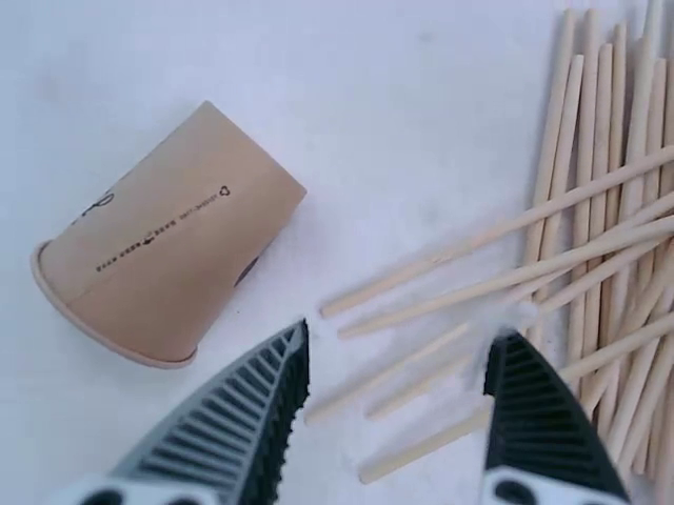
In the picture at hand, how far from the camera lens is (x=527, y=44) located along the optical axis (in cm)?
19.1

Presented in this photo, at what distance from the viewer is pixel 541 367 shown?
10.5cm

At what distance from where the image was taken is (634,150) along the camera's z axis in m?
0.18

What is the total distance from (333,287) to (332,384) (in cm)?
4.4

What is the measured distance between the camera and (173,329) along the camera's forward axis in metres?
0.17

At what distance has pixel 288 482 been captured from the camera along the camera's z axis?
0.22 metres

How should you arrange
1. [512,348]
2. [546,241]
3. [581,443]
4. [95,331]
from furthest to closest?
[546,241] → [95,331] → [512,348] → [581,443]

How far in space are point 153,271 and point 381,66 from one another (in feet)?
0.41

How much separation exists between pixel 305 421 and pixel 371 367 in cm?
4.0

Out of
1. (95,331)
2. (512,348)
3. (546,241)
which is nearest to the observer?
(512,348)

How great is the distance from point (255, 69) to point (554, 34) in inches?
4.89

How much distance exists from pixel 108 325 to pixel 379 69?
14.5cm

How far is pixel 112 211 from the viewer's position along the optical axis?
165 mm

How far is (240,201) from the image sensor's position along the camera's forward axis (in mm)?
164

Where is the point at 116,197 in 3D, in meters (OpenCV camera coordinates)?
(-0.077, -0.020, 0.167)

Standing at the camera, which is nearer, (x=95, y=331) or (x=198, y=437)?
(x=198, y=437)

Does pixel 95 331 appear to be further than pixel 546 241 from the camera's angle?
No

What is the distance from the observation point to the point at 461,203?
20.0cm

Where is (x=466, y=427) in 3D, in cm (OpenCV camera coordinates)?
(5.6, 7.6, 20.7)

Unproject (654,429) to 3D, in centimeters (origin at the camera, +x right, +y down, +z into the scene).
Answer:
(12.7, 7.1, 19.0)

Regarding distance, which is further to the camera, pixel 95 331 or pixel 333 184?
pixel 333 184

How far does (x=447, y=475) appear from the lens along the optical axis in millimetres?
212

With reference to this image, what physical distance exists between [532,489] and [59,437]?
24.8 cm
